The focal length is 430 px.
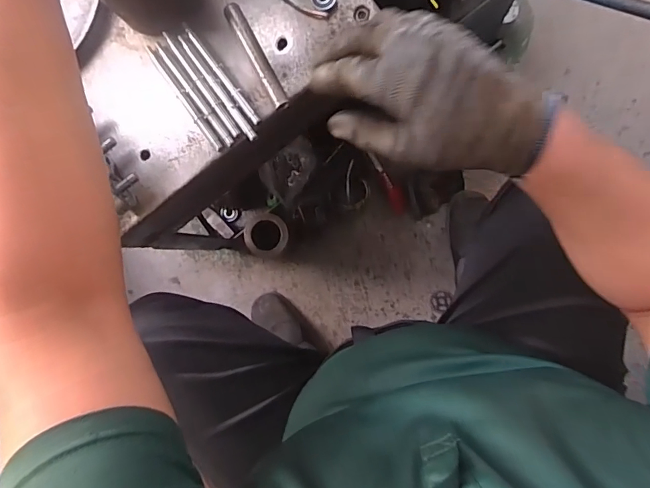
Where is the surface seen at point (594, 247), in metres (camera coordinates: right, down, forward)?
(0.230, 0.003, 0.367)

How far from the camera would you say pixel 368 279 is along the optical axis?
958mm

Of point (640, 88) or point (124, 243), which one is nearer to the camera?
point (124, 243)

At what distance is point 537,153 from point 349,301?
70.1cm

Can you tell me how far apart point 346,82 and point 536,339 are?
14.08 inches

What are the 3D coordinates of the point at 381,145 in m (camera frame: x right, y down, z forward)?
(0.041, -0.072, 0.313)

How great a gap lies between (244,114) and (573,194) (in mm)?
371

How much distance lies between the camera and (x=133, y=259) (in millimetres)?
1012

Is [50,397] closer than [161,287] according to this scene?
Yes

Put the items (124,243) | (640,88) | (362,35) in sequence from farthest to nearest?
(640,88)
(124,243)
(362,35)

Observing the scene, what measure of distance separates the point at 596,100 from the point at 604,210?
2.390 feet

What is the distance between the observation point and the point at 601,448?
0.844ft

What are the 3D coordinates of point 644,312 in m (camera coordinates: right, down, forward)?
(0.289, 0.061, 0.389)

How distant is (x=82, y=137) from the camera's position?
329 mm

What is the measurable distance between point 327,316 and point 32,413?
72.9cm

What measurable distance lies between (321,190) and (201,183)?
0.391m

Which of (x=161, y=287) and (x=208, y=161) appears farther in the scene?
(x=161, y=287)

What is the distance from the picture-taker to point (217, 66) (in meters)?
0.533

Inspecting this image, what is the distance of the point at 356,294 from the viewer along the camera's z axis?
961 millimetres

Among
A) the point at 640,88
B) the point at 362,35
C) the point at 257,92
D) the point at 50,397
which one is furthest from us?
the point at 640,88

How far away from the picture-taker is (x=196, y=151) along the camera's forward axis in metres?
0.549

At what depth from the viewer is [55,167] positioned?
0.980 ft

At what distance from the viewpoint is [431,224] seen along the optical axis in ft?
3.077
